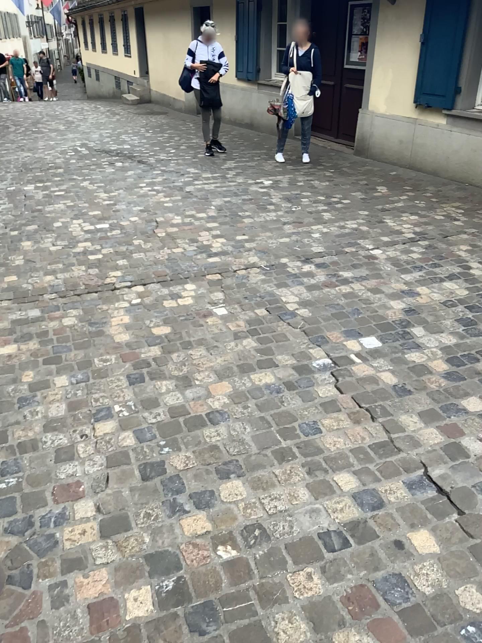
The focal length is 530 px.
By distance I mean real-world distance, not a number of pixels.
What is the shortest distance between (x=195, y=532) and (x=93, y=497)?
394 millimetres

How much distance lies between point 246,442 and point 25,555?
2.84 feet

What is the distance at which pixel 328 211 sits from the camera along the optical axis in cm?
490

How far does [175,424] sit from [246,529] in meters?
0.60

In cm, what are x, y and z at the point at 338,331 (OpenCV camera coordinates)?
(53, 9, 288)

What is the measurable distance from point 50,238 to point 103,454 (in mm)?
2677

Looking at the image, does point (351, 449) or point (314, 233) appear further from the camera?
point (314, 233)

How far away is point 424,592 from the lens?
154 cm

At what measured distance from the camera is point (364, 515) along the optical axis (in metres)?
1.79

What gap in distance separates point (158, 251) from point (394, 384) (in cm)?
214

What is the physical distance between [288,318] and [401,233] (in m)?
1.82

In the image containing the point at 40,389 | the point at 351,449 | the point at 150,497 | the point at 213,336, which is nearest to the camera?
the point at 150,497

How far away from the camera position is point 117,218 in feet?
15.4

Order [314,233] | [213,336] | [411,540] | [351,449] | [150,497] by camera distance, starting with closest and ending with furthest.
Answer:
[411,540] → [150,497] → [351,449] → [213,336] → [314,233]

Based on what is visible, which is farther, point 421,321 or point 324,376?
point 421,321

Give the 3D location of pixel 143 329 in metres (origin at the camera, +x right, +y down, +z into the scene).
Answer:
(-0.52, 0.08, 2.90)

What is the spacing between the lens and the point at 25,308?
3.14m

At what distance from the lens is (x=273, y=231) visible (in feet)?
14.3

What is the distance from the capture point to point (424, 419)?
225 centimetres

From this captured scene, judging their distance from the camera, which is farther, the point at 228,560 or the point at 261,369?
the point at 261,369

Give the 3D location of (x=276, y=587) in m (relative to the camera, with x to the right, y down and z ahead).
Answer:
(0.11, 0.79, 1.55)

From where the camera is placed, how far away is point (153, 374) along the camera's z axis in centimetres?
252

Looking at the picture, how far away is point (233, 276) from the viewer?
3523mm
